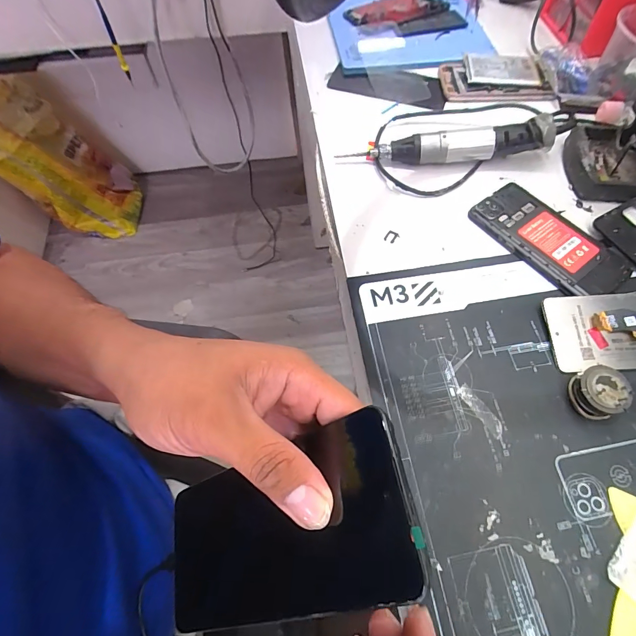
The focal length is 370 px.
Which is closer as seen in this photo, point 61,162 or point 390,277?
point 390,277

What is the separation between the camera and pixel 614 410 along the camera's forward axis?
0.836ft

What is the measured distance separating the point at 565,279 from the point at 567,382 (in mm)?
104

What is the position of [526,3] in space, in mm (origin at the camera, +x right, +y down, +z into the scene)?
(374, -551, 658)

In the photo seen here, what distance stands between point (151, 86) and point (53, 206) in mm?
516

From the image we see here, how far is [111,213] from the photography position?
4.804 feet

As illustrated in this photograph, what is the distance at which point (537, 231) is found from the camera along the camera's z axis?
1.184ft

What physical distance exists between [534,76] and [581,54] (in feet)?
0.26

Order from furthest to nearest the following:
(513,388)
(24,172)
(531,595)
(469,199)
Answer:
1. (24,172)
2. (469,199)
3. (513,388)
4. (531,595)

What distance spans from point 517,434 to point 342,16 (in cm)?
62.0

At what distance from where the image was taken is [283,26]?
795 millimetres

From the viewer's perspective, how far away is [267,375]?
0.571ft

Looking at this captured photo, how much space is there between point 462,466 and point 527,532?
0.06 metres

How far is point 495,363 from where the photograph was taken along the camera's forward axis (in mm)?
305

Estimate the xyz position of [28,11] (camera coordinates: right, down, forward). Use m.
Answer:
(-0.504, -0.537, 0.752)

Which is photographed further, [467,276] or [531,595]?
[467,276]

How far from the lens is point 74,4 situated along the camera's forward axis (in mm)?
794

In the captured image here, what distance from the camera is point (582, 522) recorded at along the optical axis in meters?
0.24

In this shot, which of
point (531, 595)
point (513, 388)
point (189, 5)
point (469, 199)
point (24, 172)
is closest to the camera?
point (531, 595)

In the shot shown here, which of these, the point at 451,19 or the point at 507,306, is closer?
the point at 507,306

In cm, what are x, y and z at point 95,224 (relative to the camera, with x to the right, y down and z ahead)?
(-78.3, -32.6, 144.3)

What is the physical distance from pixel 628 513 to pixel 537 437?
0.248 feet

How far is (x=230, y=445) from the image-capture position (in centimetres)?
15.2
